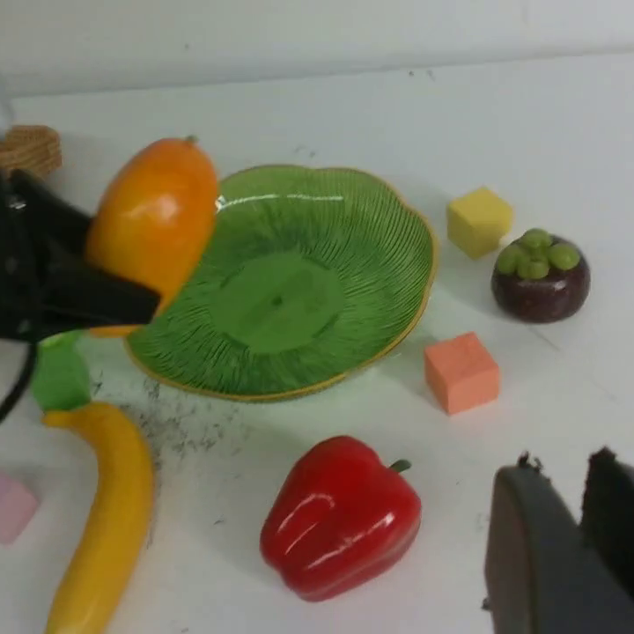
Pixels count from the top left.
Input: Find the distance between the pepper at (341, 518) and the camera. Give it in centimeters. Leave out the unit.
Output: 42.9
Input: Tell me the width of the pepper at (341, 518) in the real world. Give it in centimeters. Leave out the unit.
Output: 8.4
